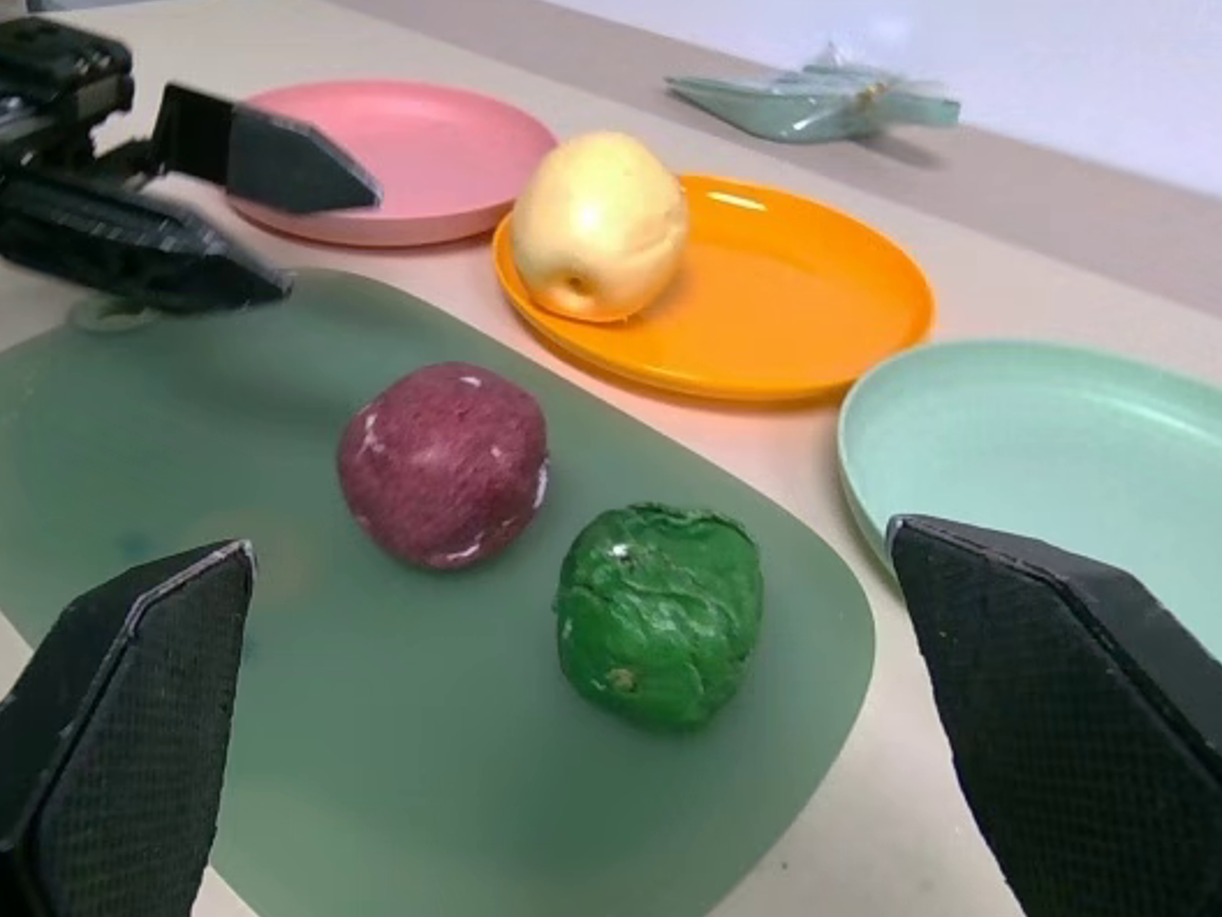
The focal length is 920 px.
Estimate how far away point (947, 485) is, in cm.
32.2
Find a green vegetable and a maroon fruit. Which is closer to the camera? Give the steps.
Green vegetable: at (658, 607), depth ≈ 21.5 cm
Maroon fruit: at (440, 461), depth ≈ 26.5 cm
Compare the depths: 21.5 < 26.5
Answer: green vegetable
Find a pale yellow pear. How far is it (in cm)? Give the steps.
Pixel: (600, 221)
Opposite edges: (581, 319), (617, 135)
Size in pixels = sqrt((617 - 581)^2 + (319 - 135)^2) = 187 px
Real size ≈ 7.7 cm
Depth = focal length * real size / size in pixels = 920 * 7.7 / 187 = 37.9 cm
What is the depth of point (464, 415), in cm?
27.0
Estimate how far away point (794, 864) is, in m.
0.218
